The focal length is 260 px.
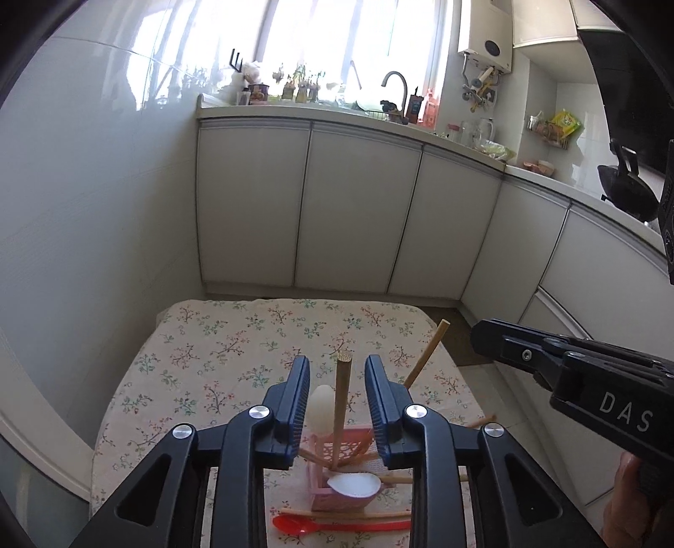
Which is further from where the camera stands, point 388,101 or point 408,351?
point 388,101

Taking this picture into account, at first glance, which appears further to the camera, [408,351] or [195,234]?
[195,234]

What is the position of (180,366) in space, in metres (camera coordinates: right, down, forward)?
(-0.271, 0.120, 0.375)

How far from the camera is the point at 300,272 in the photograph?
3.404ft

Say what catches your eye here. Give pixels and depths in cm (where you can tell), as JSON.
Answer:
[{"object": "sink tap", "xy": [405, 90], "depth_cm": 96.5}, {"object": "white spoon", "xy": [322, 411], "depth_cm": 23.7}, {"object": "pink lattice basket", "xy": [337, 459]}, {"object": "tiled wall", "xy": [84, 189]}, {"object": "red spoon", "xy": [333, 526]}, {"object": "wooden chopstick", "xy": [341, 405], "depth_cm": 16.1}]

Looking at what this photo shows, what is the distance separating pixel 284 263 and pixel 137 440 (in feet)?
2.75

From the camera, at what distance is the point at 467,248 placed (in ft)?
3.46

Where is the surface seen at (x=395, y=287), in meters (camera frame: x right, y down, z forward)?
(0.252, -0.040, 1.130)

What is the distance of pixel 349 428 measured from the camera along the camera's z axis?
246 millimetres

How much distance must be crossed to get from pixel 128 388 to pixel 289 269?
78.8 cm

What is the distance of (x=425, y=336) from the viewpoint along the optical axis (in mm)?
547

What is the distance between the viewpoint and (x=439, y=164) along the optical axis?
0.84 meters

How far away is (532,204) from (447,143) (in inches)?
15.59

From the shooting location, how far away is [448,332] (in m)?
1.11

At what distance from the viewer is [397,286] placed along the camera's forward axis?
1.13 metres

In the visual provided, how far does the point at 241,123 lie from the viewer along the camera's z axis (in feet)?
2.26

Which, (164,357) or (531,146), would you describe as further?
(531,146)

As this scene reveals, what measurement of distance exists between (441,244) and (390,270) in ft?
0.82
